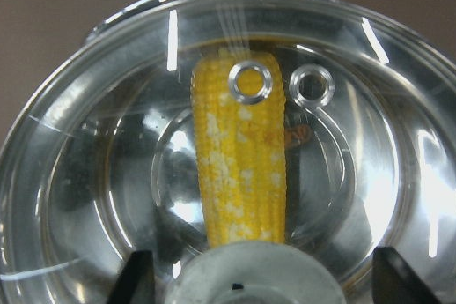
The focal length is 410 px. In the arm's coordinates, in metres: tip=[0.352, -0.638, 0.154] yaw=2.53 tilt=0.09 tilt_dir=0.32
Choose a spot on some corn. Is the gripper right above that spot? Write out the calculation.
Corn: at (239, 137)
Where the gripper would land: (260, 261)
Error right in the image ≈ -0.009 m
Error up in the image ≈ 0.036 m
Image right, in the arm's axes = (cos(yaw), sin(yaw)) = (cos(2.53), sin(2.53)) = (-0.819, 0.574)
Image up, in the arm's axes = (-sin(yaw), cos(yaw)) = (-0.574, -0.819)
Move = error right × image right + error up × image up = -0.009 × (-0.819, 0.574) + 0.036 × (-0.574, -0.819) = (-0.013, -0.035) m
New position = tip + move = (0.352, -0.638) + (-0.013, -0.035) = (0.339, -0.673) m
Distance to move = √((-0.013)² + (-0.035)²) = 0.037 m
Lined up (within 0.02 m)? 0.037 ≥ 0.02, so no
